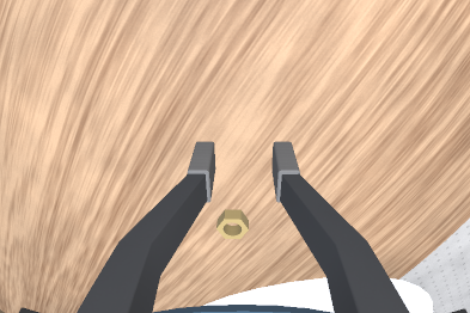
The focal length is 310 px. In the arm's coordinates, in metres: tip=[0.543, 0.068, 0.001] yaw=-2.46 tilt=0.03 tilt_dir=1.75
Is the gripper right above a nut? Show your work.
Nut: pixel (232, 229)
Spot straight below the gripper: (244, 147)
Gap right in the image ≈ -0.007 m
Gap up in the image ≈ -0.055 m
Image right, in the arm's axes = (cos(yaw), sin(yaw)) = (cos(-2.46), sin(-2.46)) = (-0.777, -0.630)
Image up, in the arm's axes = (-sin(yaw), cos(yaw)) = (0.630, -0.777)
Move = gap right × image right + gap up × image up = -0.007 × (-0.777, -0.630) + (-0.055) × (0.630, -0.777) = (-0.029, 0.047) m
New position = tip + move = (0.543, 0.068) + (-0.029, 0.047) = (0.514, 0.115) m
Length of the move = √((-0.029)² + 0.047²) = 0.055 m
Lined up (within 0.02 m)? 0.055 ≥ 0.02, so no
